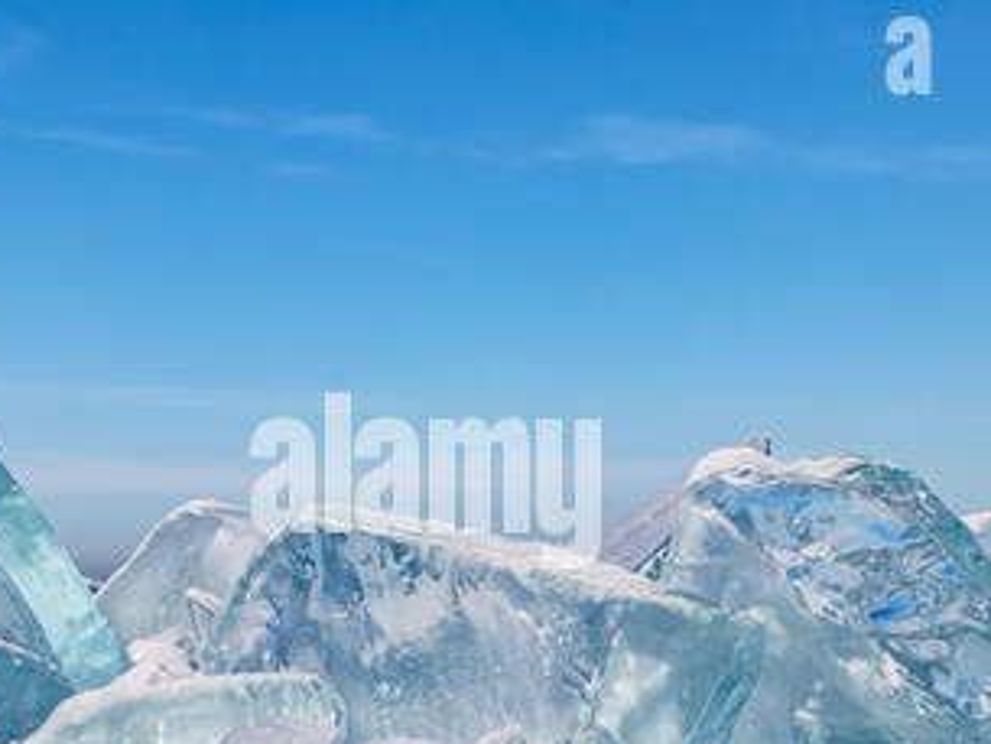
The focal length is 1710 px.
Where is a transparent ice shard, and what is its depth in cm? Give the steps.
Pixel: (482, 641)
Edges: (235, 596), (748, 680)
Span in the image = √((748 − 235)² + (680 − 596)²) = 520 px
True span ≈ 110.7 cm
Depth = focal length × true span / span in the image = 1710 × 110.7 / 520 = 364.0 cm
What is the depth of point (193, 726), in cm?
343.5
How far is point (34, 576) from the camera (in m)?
3.98
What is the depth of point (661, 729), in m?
3.37
